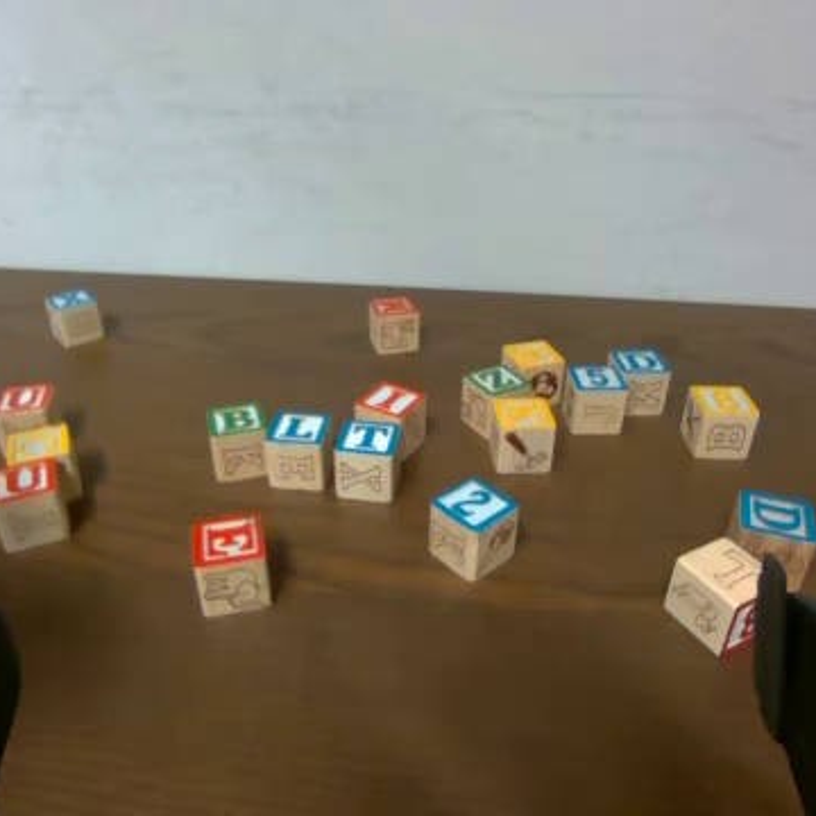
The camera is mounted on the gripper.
**Horizontal alignment with the red cube at column 230, row 563 requires moving which way, left or right?
1. right 2. left**
2

**how far forward along the tool axis is the red cube at column 230, row 563 relative to the finger tips
1. 10.1 cm 2. 17.7 cm 3. 5.7 cm 4. 3.2 cm**
2

**Is the gripper going to be short of the white cube at column 717, row 595 even after moving 8 cm in the direction it points?
1. Yes 2. No**
1

